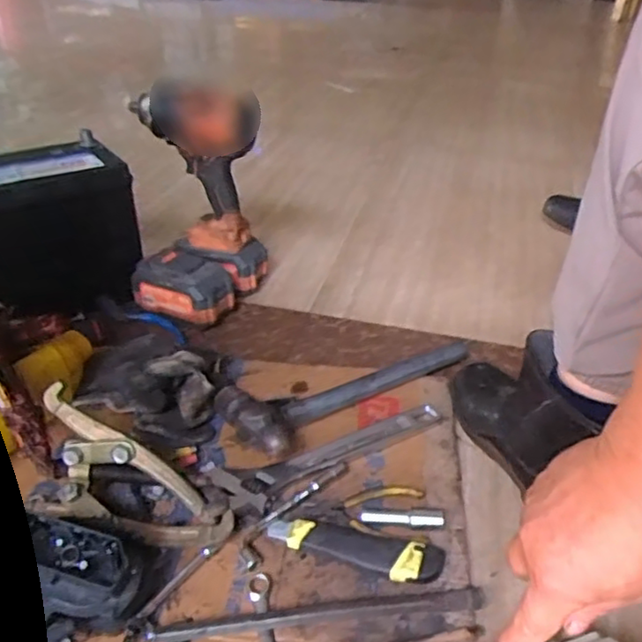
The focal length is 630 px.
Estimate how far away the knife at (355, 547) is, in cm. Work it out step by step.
Opposite edges: (267, 529), (444, 569)
Actual size across the view ≈ 16.7 cm
Apparent size = √((444 - 267)² + (569 - 529)²) = 181 px
Distance = focal length × actual size / apparent size = 630 × 16.7 / 181 = 58.1 cm
